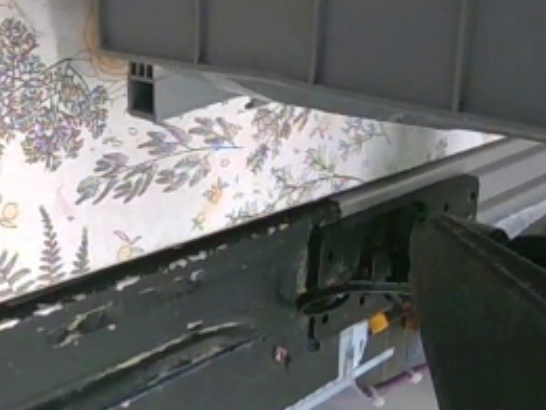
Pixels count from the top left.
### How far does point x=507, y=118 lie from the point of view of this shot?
Close to 0.252 m.

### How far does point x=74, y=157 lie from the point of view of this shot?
Close to 0.380 m.

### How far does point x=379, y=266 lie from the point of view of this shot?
Close to 0.583 m.

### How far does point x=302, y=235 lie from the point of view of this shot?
Close to 0.529 m.

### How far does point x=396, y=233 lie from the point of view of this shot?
Close to 0.600 m.

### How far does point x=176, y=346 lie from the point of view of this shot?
Close to 0.465 m.

